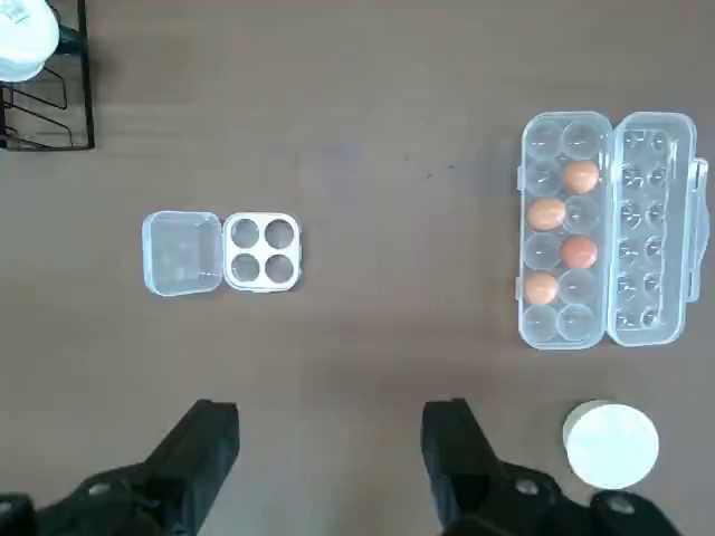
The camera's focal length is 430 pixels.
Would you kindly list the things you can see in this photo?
There is a clear egg carton, four eggs, a small four-hole container, a black wire rack, two white rounded objects and two black mechanical parts.

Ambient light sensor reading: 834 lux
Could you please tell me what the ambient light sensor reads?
The ambient light sensor reads 834 lux.

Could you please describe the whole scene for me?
The photo looks down on a plain grey-brown surface with an open, clear egg carton holding four eggs on the right and a small open container with four round holes on the left. A round white object sits at the lower right, and part of a black wire rack with a white item is at the top left. Two black mechanical parts reach in from the bottom edge.

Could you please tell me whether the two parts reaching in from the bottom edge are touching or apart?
They are apart.

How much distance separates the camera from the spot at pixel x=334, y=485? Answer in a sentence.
The depth is 0.639 m.

